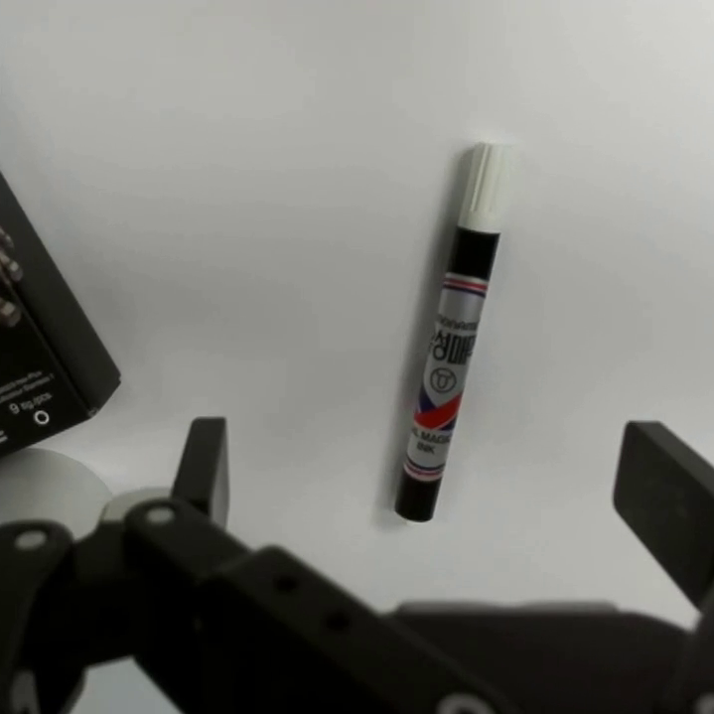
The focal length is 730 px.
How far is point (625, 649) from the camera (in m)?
0.089
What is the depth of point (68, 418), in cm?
25.3
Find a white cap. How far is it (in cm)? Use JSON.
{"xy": [483, 212], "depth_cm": 24.2}
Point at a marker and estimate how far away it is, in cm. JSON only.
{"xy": [466, 284], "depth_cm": 25.0}
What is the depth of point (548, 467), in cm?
29.0
